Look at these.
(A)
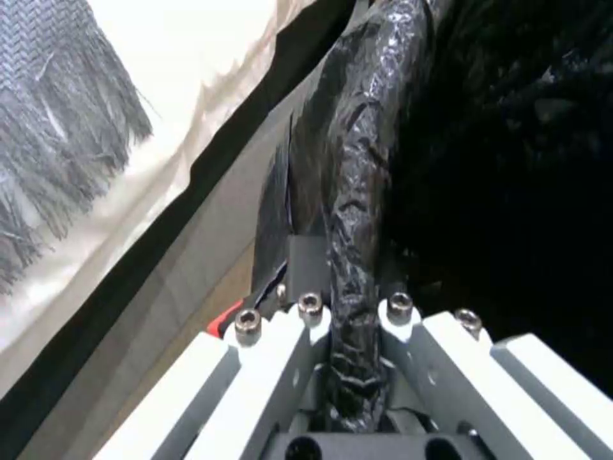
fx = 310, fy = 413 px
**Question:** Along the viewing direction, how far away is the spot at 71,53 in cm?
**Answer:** 29.5 cm

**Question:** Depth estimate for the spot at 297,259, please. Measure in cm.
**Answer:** 11.4 cm

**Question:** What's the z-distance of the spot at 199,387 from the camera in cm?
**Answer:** 7.1 cm

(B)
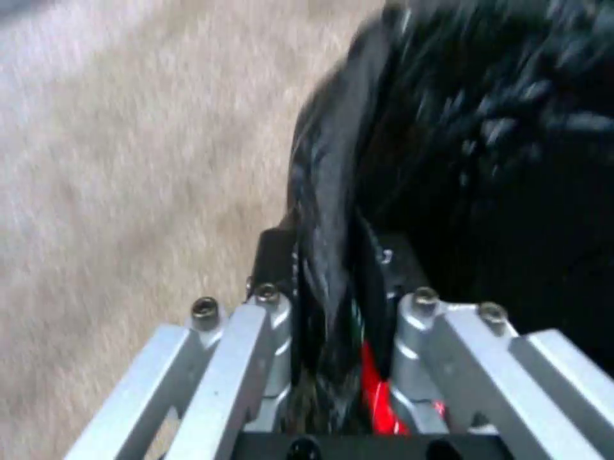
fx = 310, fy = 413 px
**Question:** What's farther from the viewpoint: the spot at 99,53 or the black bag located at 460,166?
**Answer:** the spot at 99,53

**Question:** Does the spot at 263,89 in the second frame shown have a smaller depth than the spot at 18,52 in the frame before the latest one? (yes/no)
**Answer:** no

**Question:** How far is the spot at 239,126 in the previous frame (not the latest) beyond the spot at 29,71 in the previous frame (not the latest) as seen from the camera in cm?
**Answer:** 35.2 cm

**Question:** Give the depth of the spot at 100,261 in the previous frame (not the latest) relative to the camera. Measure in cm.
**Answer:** 36.2 cm

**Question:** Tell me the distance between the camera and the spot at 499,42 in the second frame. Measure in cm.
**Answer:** 15.1 cm

